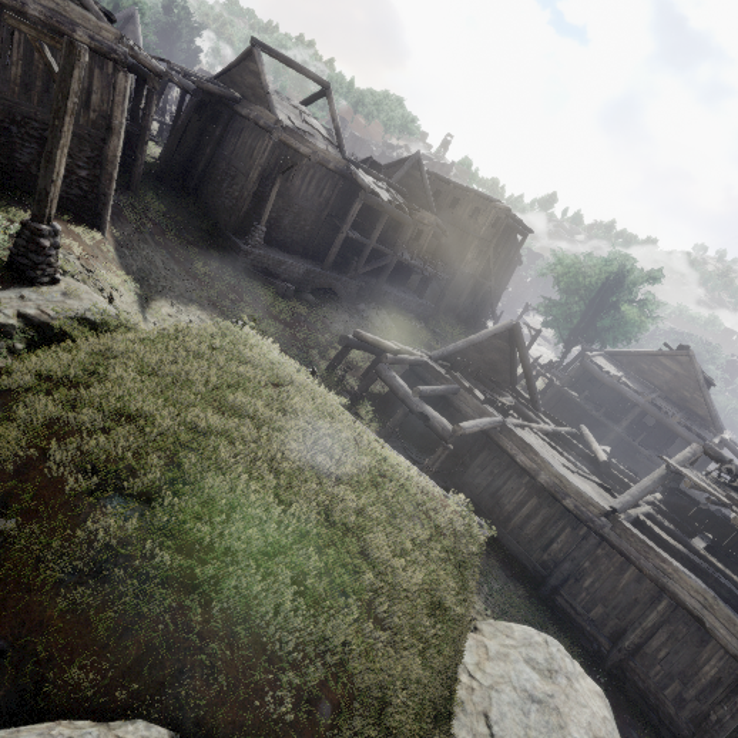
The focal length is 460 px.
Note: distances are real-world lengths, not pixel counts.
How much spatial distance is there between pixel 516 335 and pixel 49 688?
21295 millimetres

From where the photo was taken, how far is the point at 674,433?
29.6 m

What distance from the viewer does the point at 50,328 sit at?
930 cm

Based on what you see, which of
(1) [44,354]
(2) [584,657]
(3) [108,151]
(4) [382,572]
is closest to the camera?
(4) [382,572]

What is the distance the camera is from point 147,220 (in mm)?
19855

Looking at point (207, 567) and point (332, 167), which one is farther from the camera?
point (332, 167)

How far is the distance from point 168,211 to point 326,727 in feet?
75.4

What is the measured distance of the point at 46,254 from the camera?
10.00 metres

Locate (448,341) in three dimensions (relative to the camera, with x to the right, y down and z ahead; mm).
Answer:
(6013, -2107, 34940)

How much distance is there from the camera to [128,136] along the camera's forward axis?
21.2 m

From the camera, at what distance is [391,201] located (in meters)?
27.1

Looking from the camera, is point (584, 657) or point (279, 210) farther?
point (279, 210)

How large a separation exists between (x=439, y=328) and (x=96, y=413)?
1199 inches

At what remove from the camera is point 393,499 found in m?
8.55

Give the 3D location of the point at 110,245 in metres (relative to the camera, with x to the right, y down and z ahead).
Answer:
(-9.18, -4.36, 16.18)

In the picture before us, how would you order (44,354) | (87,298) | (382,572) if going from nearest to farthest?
(382,572) → (44,354) → (87,298)

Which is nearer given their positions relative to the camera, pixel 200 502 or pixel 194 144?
pixel 200 502

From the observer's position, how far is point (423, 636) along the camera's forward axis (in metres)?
7.12

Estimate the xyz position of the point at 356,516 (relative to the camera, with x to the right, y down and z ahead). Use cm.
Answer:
(-21, 250, 767)

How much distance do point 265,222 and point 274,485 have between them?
21.1 meters

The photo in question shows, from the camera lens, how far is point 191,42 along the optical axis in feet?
221

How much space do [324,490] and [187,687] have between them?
11.3ft

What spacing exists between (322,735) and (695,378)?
32353 mm
